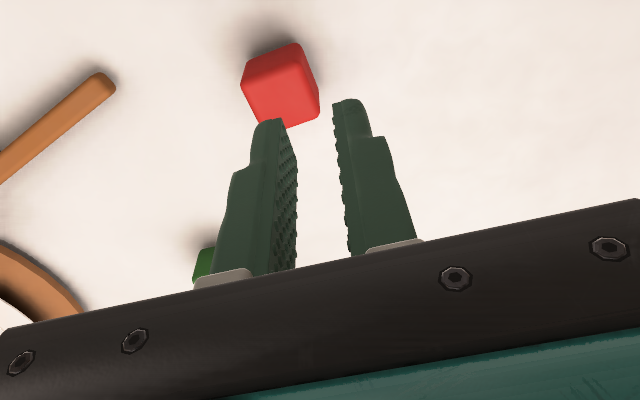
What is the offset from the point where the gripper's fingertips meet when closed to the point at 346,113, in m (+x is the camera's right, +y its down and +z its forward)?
(0.011, -0.004, -0.018)

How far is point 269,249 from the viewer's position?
94 mm

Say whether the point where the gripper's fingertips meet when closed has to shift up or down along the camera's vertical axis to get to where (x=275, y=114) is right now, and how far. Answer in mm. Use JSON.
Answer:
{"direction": "up", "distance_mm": 35}

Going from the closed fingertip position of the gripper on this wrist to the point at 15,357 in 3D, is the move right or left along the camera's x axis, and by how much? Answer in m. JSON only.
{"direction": "left", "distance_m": 0.049}

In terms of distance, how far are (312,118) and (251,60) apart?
0.062m

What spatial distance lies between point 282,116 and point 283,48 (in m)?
0.049

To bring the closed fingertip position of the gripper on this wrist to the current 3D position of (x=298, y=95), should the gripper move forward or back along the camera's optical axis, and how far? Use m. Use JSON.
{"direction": "forward", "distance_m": 0.128}

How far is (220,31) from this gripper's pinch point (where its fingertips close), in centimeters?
18.8

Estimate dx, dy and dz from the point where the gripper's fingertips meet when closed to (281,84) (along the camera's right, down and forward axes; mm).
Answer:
(-23, -52, 123)

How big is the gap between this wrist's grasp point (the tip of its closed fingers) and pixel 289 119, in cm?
14.4

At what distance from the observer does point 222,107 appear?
0.333m

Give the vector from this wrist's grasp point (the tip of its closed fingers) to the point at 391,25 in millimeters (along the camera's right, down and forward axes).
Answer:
(54, -101, 147)

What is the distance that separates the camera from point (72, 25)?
291 millimetres

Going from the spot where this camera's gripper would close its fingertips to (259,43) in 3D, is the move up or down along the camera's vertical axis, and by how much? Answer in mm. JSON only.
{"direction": "up", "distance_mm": 90}

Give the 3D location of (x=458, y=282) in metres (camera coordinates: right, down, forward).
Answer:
(0.019, 0.012, 0.058)

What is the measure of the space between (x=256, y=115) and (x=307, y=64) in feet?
0.174

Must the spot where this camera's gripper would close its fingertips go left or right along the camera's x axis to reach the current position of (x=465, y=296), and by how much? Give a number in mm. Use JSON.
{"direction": "right", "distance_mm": 22}

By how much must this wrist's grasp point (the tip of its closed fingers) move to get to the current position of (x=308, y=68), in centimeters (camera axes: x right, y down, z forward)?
(-0.6, -7.0, 14.6)

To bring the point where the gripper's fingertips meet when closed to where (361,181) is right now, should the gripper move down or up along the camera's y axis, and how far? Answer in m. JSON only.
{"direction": "down", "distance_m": 0.020}

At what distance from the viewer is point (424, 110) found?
13.42 inches
